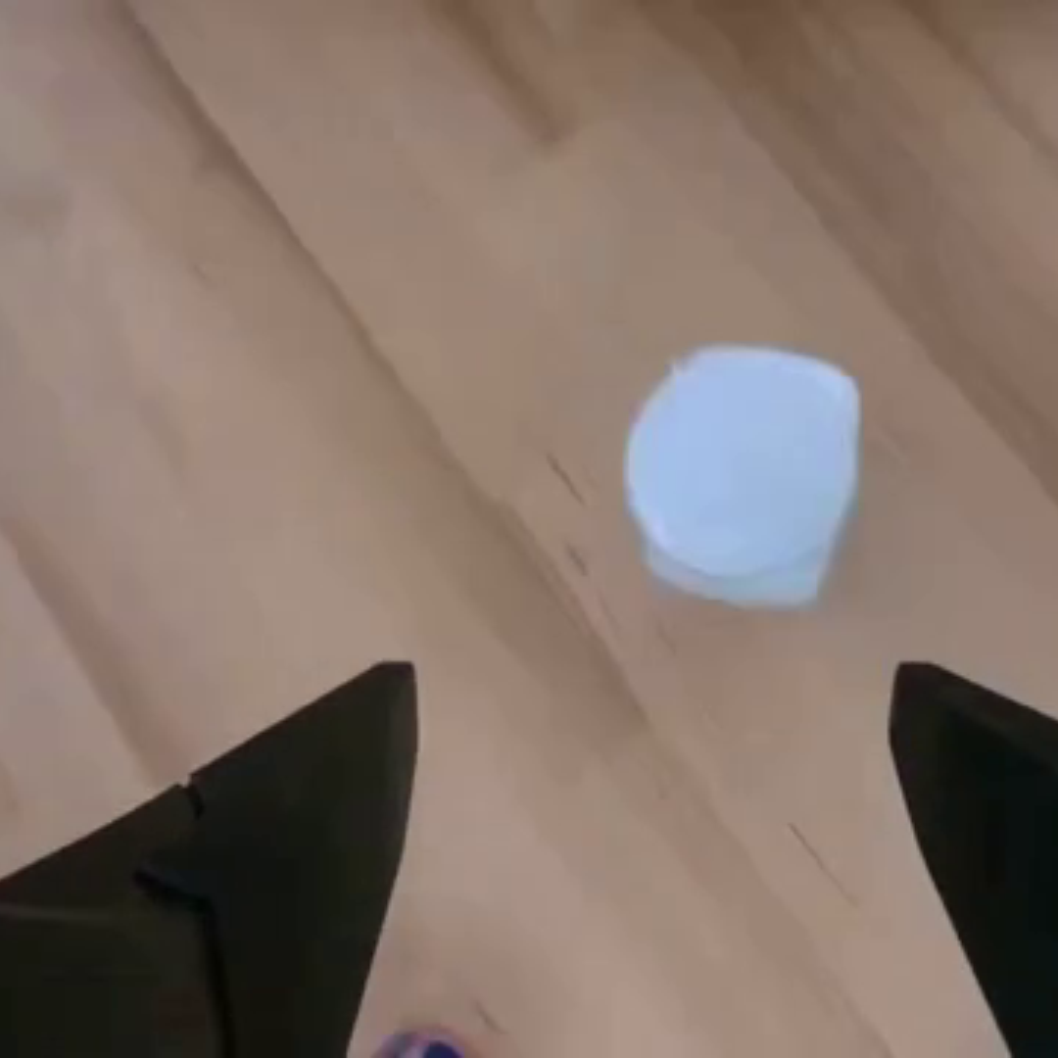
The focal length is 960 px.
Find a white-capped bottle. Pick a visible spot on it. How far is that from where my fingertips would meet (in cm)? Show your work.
Where the fingertips would meet: pixel (668, 698), depth ≈ 10.9 cm
White-capped bottle: pixel (739, 474), depth ≈ 16.2 cm
Forward = object depth - fingertip depth = 16.2 - 10.9 = 5.3 cm
Right of the fingertips ≈ 1.7 cm
Down from the fingertips ≈ -2.9 cm
Total distance = sqrt(forward^2 + right^2 + down^2) = sqrt(5.3^2 + 1.7^2 + (-2.9)^2) = 6.3 cm
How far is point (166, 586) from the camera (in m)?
0.292
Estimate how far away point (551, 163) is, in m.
0.262
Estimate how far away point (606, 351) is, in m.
0.256
